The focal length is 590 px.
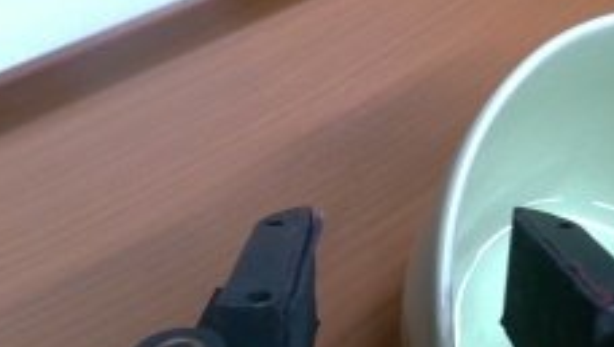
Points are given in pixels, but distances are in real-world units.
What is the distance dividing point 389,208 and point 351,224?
1.2cm

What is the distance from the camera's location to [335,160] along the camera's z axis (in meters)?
0.159

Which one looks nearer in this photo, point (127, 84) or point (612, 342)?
point (612, 342)

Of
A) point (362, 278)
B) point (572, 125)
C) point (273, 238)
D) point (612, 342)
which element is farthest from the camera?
point (362, 278)

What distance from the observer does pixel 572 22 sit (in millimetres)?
195

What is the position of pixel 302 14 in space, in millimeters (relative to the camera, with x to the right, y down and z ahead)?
(-1, -45, 173)

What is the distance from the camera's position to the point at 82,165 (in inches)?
5.69

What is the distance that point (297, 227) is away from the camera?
97mm

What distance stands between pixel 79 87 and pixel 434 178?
3.72 inches

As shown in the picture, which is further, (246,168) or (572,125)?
(246,168)

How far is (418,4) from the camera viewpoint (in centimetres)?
18.4

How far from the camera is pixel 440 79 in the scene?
0.176m

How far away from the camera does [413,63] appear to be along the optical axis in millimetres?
176

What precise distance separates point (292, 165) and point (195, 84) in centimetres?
3.3

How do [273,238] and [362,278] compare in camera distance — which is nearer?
[273,238]

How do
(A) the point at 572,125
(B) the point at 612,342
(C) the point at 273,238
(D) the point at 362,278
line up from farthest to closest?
(D) the point at 362,278 → (A) the point at 572,125 → (C) the point at 273,238 → (B) the point at 612,342

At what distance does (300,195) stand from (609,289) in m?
0.092

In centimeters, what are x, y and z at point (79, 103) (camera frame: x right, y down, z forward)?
(-5.5, -1.7, 15.0)

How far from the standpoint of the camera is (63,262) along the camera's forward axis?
136 mm

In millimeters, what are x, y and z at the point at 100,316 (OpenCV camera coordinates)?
(-46, 32, 133)

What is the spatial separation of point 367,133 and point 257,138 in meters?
0.031

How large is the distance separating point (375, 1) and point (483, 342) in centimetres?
10.5

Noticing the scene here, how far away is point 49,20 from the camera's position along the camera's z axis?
15.7cm
